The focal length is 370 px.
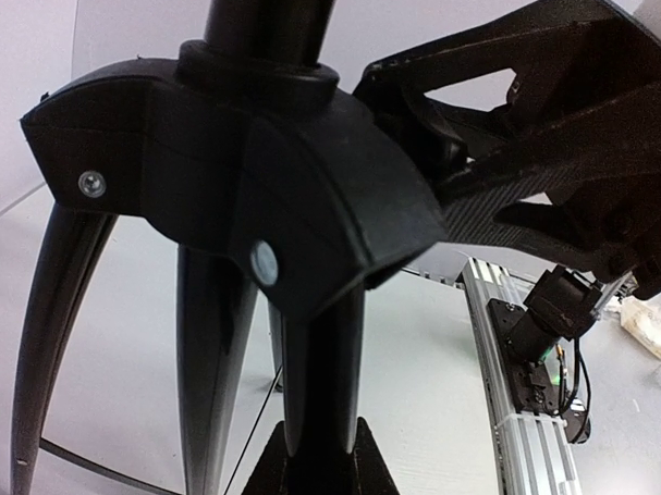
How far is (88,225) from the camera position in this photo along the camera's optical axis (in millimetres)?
62

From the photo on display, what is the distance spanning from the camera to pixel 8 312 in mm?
292

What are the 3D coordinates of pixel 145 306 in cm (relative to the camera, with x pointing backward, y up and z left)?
(-37.3, -6.5, 20.4)

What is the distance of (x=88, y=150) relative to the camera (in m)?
0.051

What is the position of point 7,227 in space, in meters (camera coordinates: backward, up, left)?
(-0.381, 0.027, 0.451)

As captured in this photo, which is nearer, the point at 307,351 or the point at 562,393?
the point at 307,351

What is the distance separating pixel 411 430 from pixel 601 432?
0.984 feet

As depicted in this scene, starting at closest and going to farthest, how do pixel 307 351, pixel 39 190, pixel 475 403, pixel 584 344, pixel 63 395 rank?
pixel 307 351
pixel 63 395
pixel 475 403
pixel 39 190
pixel 584 344

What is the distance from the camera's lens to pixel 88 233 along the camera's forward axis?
63mm

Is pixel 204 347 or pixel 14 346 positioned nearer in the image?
pixel 204 347

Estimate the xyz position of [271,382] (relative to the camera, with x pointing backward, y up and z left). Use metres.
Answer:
(-0.347, -0.133, 0.057)

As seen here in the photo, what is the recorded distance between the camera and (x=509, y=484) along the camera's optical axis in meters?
0.303

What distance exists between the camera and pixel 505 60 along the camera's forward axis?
67mm

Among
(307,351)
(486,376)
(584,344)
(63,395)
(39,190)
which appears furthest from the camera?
(584,344)

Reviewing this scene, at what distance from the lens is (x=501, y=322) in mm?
489

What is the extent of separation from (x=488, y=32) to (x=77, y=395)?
0.374 meters

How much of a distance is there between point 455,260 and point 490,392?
250 millimetres

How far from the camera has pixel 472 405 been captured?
388 millimetres

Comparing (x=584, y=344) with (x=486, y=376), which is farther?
(x=584, y=344)

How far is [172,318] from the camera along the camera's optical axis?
372mm

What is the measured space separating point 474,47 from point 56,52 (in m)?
0.645

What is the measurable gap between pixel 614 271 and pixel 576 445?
0.416 metres

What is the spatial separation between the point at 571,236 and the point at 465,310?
0.473 meters
